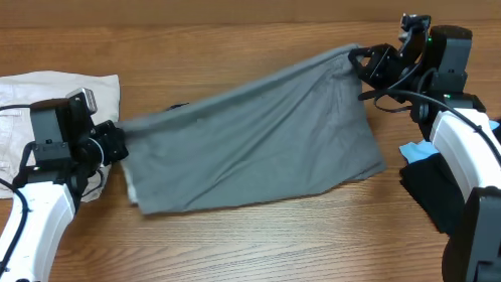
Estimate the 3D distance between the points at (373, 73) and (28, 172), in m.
0.547
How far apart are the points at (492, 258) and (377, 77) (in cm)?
38.4
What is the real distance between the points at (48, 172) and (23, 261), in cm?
16.2
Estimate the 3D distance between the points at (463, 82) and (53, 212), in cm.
59.2
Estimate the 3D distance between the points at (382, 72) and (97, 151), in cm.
48.5
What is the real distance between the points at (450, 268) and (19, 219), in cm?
49.2
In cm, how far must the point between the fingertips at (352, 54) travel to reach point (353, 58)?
1.5
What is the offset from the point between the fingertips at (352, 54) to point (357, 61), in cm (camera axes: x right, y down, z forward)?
0.3, 1.8, -2.1
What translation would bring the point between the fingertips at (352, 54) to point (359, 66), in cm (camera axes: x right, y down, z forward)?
0.4, 3.0, -3.0
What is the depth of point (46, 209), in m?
0.534
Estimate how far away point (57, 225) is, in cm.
55.1
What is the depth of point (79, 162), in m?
0.644
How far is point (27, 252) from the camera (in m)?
0.474
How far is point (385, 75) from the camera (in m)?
0.762
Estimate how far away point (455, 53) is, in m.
0.647
